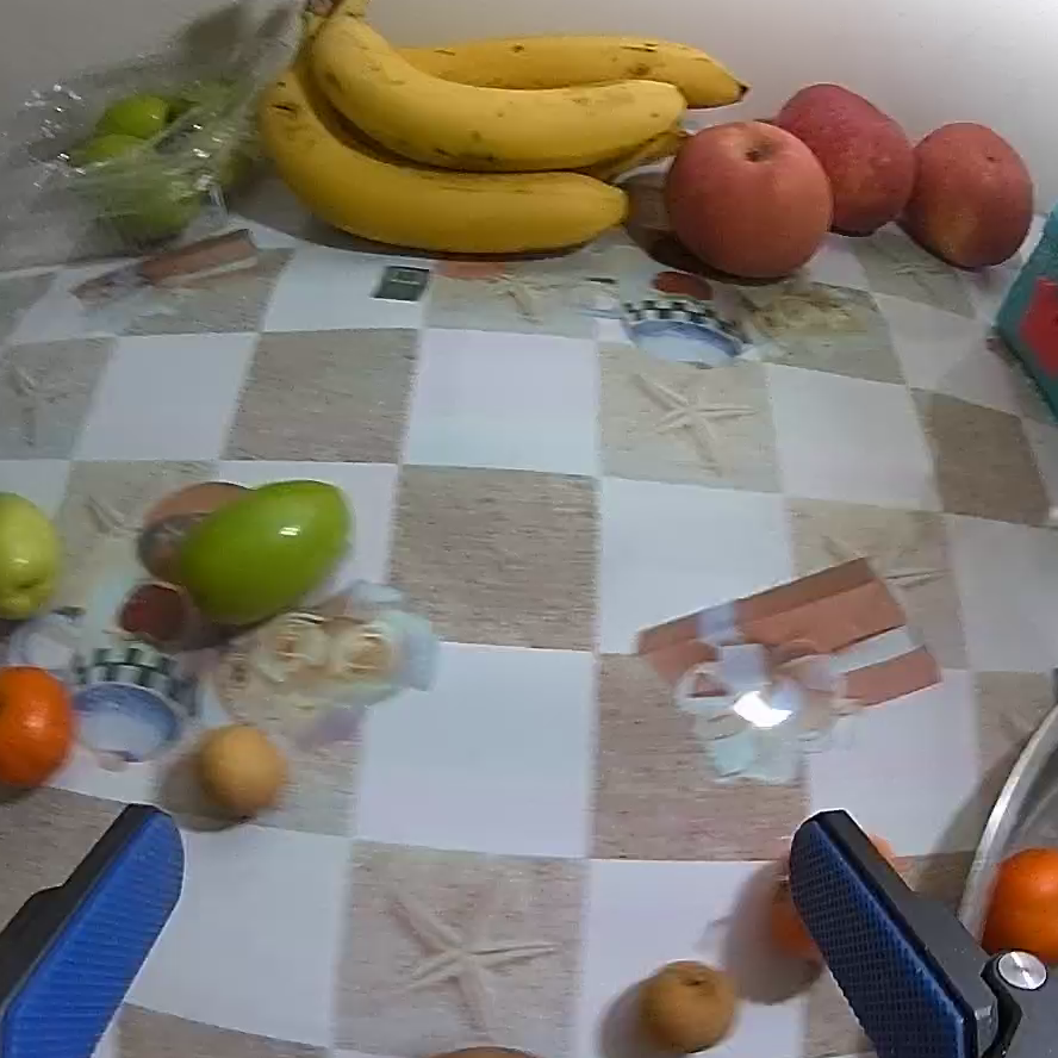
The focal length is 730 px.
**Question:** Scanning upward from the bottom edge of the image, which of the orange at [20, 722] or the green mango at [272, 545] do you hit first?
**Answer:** The orange

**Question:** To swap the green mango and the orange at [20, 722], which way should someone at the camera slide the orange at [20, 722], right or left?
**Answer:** Right

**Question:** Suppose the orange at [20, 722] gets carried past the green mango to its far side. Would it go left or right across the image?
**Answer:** Right

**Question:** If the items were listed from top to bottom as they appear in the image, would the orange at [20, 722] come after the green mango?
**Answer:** Yes

